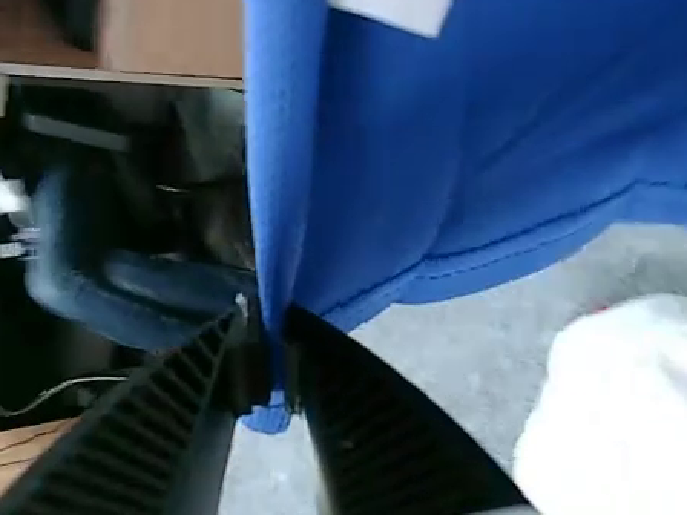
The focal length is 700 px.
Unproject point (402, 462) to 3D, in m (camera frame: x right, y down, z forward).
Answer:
(0.008, 0.026, 0.093)

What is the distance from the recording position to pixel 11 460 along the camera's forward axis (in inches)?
67.59

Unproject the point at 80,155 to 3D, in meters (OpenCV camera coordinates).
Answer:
(-0.612, -0.236, 1.577)

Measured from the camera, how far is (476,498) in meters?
0.087

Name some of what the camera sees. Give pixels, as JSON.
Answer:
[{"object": "blue shirt", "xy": [546, 57]}]

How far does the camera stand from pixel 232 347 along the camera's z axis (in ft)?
0.388

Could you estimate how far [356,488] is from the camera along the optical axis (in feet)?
0.293

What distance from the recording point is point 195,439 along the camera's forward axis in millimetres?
98

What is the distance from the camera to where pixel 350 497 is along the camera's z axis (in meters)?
0.088

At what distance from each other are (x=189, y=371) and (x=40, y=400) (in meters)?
2.043

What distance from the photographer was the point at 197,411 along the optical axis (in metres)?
0.102

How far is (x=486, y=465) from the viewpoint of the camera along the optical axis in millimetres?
92

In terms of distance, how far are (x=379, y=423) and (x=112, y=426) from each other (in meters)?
0.037
